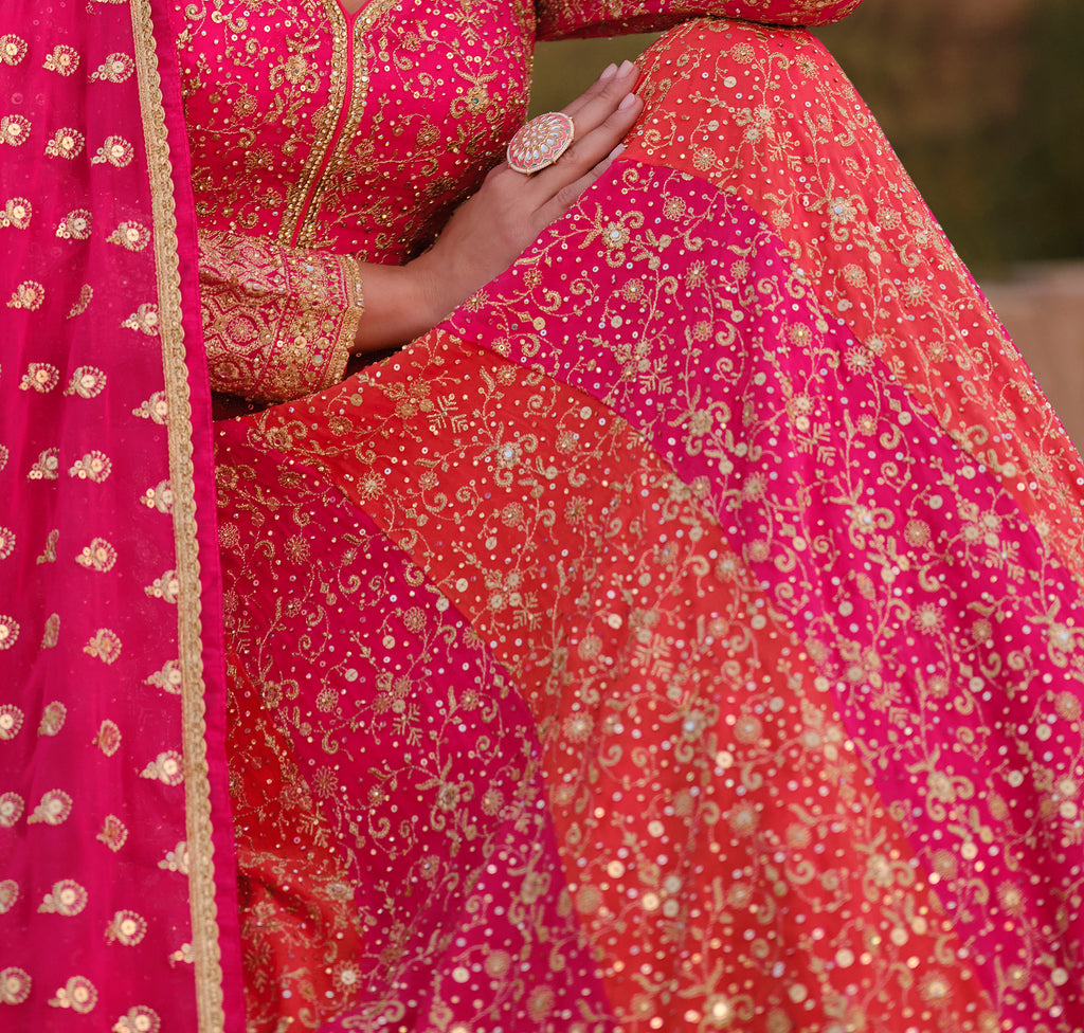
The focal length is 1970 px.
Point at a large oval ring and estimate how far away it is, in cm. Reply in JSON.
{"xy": [540, 142], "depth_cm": 109.2}
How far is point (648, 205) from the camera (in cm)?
98.9
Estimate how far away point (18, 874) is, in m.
0.92
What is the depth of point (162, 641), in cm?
96.5
